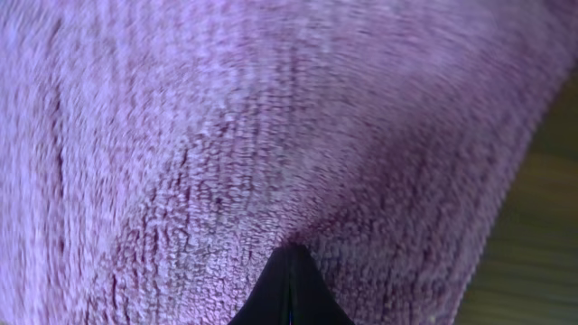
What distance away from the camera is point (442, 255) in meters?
0.085

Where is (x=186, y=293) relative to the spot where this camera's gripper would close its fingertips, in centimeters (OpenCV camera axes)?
(-3.3, 0.9, 0.1)

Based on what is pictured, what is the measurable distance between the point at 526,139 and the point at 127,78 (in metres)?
0.116

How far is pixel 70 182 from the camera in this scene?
0.311 ft

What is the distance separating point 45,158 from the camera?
0.310 ft

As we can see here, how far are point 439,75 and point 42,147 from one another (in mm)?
124

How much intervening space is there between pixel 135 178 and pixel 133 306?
4.4cm

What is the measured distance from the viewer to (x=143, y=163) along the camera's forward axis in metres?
0.092

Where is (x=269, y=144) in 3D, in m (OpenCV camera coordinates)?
(-0.005, -0.005, 0.089)

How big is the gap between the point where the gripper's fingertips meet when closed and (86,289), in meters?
0.069

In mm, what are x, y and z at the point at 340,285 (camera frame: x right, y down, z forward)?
(17, 38, 90)

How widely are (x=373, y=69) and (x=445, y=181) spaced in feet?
0.125

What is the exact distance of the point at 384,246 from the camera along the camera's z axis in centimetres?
8.8

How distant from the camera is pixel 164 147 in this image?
9.1 centimetres

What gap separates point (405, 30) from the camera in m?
0.081

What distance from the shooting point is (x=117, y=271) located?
97mm

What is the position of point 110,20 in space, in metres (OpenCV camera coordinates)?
(-0.054, -0.043, 0.089)

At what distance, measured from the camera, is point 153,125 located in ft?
0.298

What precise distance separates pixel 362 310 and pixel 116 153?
0.299 ft

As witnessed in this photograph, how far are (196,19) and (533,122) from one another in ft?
0.323

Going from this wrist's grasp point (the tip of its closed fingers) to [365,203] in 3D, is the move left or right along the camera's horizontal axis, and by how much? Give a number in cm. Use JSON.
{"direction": "right", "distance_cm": 2.4}
